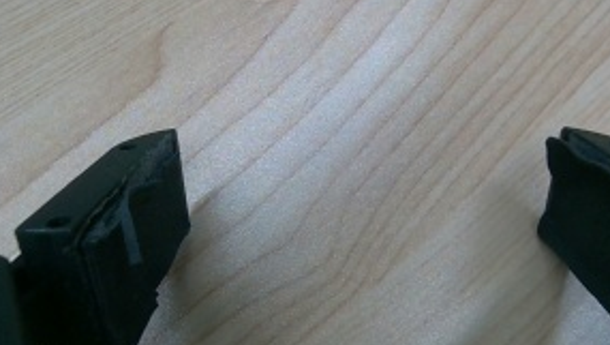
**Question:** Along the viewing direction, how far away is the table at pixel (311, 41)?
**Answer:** Maybe 12.2 cm.

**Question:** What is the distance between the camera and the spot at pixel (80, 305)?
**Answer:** The depth is 6.4 cm.

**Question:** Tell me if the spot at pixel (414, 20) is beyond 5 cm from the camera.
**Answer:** Yes.

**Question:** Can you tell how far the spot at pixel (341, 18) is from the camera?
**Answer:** Its depth is about 12.4 cm.

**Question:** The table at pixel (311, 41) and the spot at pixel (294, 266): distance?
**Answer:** That's roughly 5.9 cm.

